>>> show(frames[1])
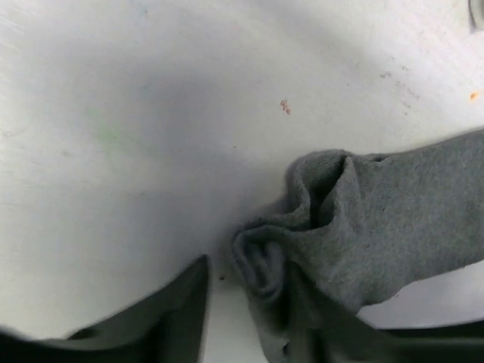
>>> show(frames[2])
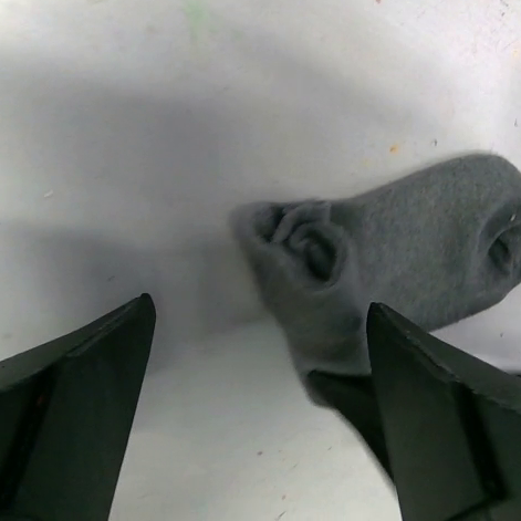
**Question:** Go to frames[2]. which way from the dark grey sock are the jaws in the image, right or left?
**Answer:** left

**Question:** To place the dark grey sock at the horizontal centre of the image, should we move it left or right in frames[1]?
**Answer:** left

